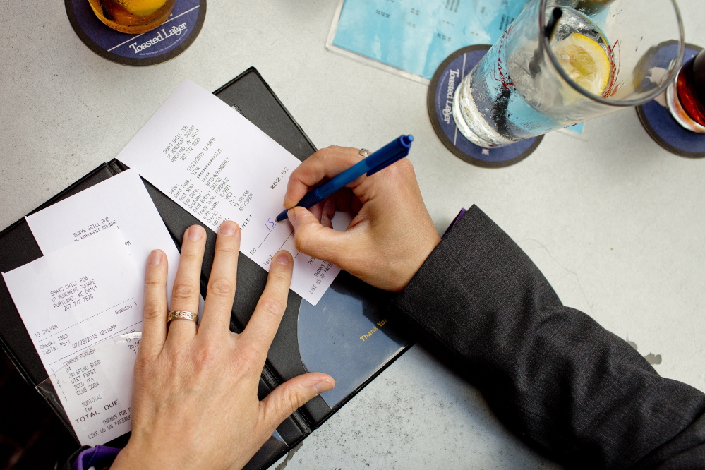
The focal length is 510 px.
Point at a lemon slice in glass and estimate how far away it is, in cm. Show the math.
Position in the image: (583, 62)
Opposite edges: (564, 39), (605, 87)
Apparent size = sqrt((605 - 564)^2 + (87 - 39)^2) = 63 px
Actual size ≈ 4.6 cm
Depth = focal length * actual size / apparent size = 510 * 4.6 / 63 = 37.2 cm
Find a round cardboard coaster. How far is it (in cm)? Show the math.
Position in the image: (446, 116)
Opposite edges: (440, 64), (497, 167)
Apparent size = sqrt((497 - 440)^2 + (167 - 64)^2) = 118 px
Actual size ≈ 10.3 cm
Depth = focal length * actual size / apparent size = 510 * 10.3 / 118 = 44.5 cm
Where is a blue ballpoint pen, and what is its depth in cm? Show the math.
Position in the image: (357, 172)
Opposite edges: (276, 219), (412, 140)
Apparent size = sqrt((412 - 276)^2 + (219 - 140)^2) = 157 px
Actual size ≈ 9.7 cm
Depth = focal length * actual size / apparent size = 510 * 9.7 / 157 = 31.5 cm
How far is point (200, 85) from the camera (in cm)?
42.1
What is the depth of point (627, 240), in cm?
46.1
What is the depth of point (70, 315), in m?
0.381
